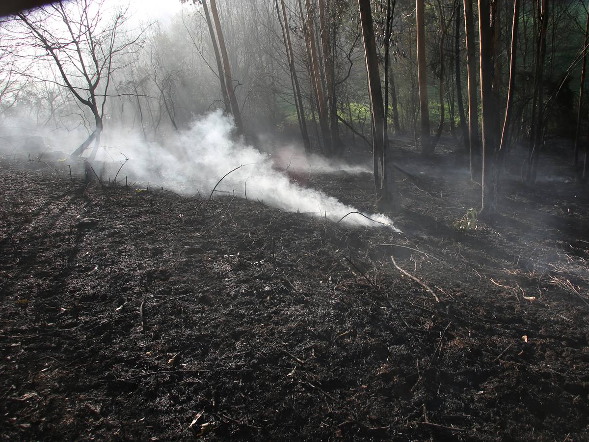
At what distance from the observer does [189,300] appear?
3.51 m

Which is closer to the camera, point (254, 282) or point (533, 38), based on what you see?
point (254, 282)

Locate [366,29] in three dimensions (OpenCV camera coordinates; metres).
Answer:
(1.10, -2.87, 5.03)

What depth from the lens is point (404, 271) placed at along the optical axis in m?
3.96

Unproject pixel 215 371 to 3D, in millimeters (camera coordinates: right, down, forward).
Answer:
(-582, 1125, 2596)

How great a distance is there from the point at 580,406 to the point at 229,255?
371 centimetres

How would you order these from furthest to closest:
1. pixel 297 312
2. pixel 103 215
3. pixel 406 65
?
pixel 406 65
pixel 103 215
pixel 297 312

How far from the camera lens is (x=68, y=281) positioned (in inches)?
149

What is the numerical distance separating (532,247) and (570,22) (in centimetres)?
1264

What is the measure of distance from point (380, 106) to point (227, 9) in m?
20.0

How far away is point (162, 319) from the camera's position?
126 inches

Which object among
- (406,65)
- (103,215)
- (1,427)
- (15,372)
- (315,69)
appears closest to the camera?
(1,427)

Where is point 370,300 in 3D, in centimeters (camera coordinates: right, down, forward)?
(78, 81, 340)

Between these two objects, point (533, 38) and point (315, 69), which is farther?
point (315, 69)

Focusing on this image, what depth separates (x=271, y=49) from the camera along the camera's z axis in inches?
669

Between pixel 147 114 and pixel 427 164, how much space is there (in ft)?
81.9

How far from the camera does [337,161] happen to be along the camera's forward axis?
35.5 feet

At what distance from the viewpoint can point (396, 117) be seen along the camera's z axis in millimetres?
13874

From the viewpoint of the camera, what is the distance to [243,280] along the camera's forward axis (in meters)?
3.88

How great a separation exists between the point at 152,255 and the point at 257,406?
9.15 feet

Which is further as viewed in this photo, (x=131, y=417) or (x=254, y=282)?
(x=254, y=282)

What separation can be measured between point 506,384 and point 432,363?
1.67ft

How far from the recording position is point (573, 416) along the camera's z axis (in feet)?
6.68
